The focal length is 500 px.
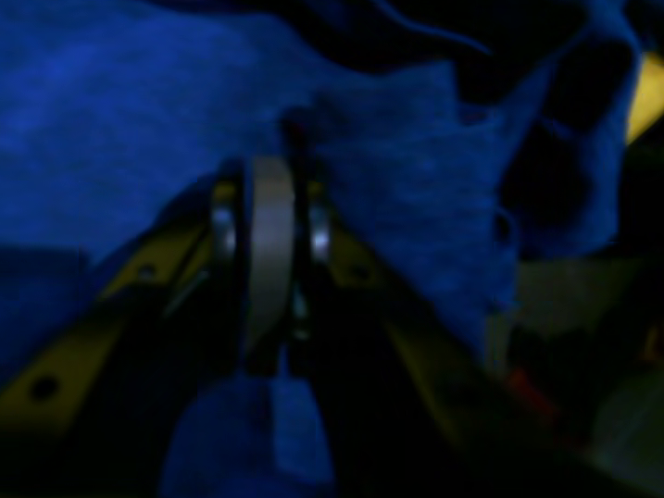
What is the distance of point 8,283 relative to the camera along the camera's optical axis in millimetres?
115

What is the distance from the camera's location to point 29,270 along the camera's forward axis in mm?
116

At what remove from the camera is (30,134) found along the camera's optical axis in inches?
4.39

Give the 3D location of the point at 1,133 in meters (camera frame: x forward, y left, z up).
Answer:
(0.109, 0.078, 0.027)

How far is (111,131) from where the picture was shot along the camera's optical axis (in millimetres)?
119

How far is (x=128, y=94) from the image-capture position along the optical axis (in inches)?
4.75

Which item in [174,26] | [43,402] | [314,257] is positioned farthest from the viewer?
[174,26]

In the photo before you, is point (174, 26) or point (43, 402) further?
point (174, 26)

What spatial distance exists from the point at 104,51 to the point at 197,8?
0.092 feet

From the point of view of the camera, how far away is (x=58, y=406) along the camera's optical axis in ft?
0.185

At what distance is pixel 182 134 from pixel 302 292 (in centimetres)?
5.9

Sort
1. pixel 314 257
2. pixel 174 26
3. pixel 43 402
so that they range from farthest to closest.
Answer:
pixel 174 26, pixel 314 257, pixel 43 402

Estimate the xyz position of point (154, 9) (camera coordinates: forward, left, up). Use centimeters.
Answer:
(12.5, 4.7, 6.3)

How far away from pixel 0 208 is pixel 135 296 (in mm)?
62

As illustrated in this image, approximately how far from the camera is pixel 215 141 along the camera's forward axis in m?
0.133

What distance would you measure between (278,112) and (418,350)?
0.090 meters

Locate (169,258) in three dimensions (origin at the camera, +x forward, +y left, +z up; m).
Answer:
(0.087, 0.029, -0.002)

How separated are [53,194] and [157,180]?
26mm

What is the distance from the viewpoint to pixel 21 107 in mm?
111

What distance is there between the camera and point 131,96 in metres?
0.121

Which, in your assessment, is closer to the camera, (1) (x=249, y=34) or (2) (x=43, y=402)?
(2) (x=43, y=402)

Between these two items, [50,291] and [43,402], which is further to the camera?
[50,291]
